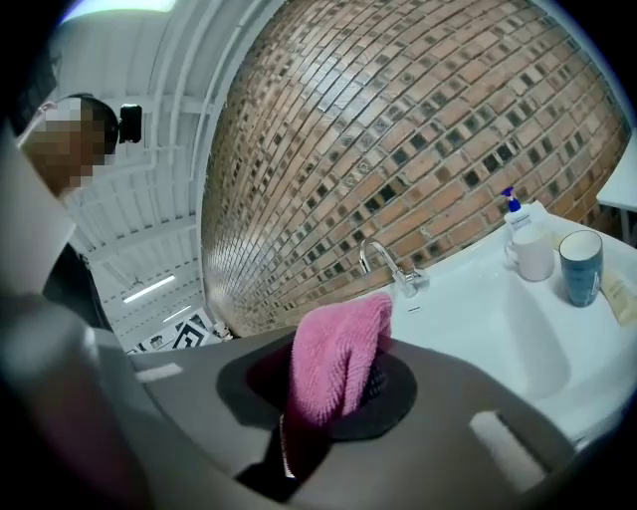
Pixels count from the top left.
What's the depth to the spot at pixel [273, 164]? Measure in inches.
approximately 26.7 in
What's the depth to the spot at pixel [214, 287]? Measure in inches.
approximately 101.0 in
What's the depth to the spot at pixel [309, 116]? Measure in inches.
approximately 19.1 in
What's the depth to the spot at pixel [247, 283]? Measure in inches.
approximately 55.0 in
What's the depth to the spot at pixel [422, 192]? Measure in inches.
approximately 15.5 in
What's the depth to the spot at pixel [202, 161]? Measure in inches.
approximately 43.9 in
